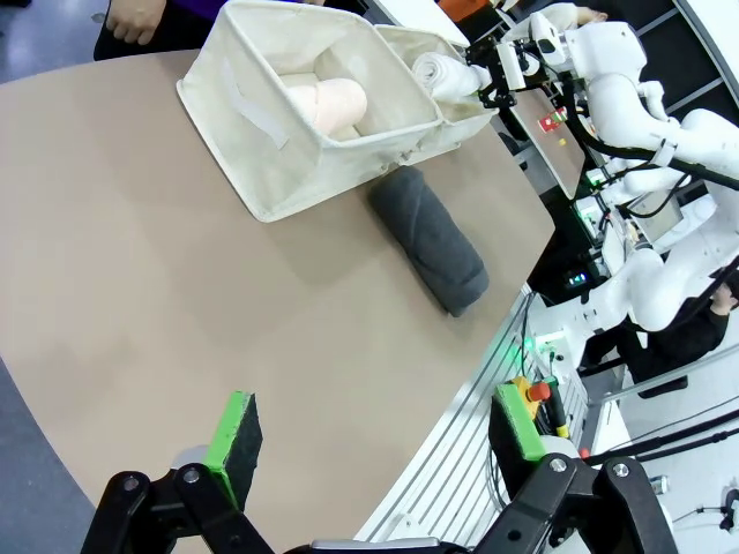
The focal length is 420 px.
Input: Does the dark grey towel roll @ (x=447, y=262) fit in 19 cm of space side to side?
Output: yep
